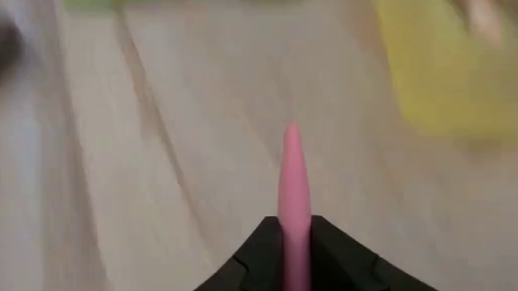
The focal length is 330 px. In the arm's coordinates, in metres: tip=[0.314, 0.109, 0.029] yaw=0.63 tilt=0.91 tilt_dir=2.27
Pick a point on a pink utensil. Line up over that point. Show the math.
Pink utensil: pixel (293, 208)
Spot straight below the gripper: (291, 228)
Gap right in the image ≈ 0.001 m
Gap up in the image ≈ 0.002 m
Image right, in the arm's axes = (cos(yaw), sin(yaw)) = (cos(0.63), sin(0.63)) = (0.808, 0.589)
Image up, in the arm's axes = (-sin(yaw), cos(yaw)) = (-0.589, 0.808)
Move = gap right × image right + gap up × image up = 0.001 × (0.808, 0.589) + 0.002 × (-0.589, 0.808) = (0.000, 0.002) m
New position = tip + move = (0.314, 0.109) + (0.000, 0.002) = (0.314, 0.111) m
Distance to move = √(0.000² + 0.002²) = 0.002 m
Lined up already (within 0.02 m)? 0.002 < 0.02, so yes
